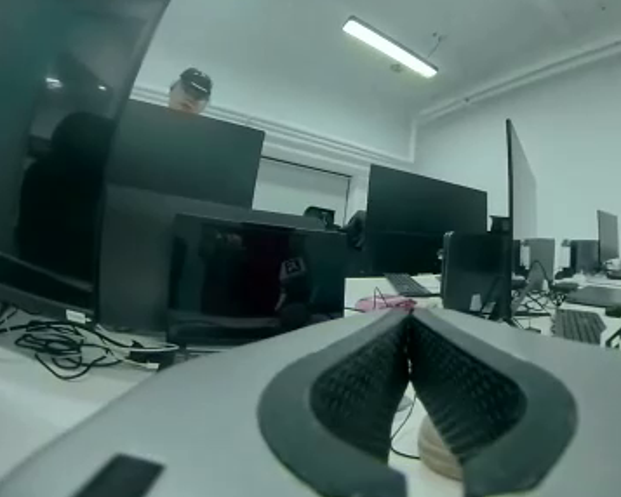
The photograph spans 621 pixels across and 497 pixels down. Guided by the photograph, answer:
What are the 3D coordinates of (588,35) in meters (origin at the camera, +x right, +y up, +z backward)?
(2.756, 2.098, -1.064)

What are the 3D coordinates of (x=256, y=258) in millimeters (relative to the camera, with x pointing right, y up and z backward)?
(-93, -17, -483)

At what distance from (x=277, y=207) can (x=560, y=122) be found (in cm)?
360.7

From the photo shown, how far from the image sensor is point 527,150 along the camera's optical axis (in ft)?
6.456

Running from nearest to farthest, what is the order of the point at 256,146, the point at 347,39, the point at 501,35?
1. the point at 256,146
2. the point at 501,35
3. the point at 347,39

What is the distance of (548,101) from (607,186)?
1.127 m

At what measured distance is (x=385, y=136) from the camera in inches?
139.54

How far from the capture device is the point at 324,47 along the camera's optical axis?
9.595 ft

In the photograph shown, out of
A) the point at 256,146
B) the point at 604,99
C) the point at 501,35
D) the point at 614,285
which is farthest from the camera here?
the point at 501,35

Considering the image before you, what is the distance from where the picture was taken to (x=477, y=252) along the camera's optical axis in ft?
2.345

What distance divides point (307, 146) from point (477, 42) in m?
2.601

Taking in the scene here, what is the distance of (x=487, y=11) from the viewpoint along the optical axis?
1.518 metres

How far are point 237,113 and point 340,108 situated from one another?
1.432 meters

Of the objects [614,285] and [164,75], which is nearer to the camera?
[614,285]

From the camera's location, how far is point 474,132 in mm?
2565

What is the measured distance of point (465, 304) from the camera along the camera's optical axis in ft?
2.428

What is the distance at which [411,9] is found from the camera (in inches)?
74.00

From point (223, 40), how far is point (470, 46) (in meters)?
3.205

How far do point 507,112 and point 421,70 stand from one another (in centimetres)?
115.6

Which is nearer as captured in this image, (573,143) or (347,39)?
(573,143)

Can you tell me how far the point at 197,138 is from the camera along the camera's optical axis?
2.040 feet

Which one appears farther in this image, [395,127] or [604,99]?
[395,127]

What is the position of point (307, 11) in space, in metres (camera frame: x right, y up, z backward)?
(-0.252, 2.680, -2.337)
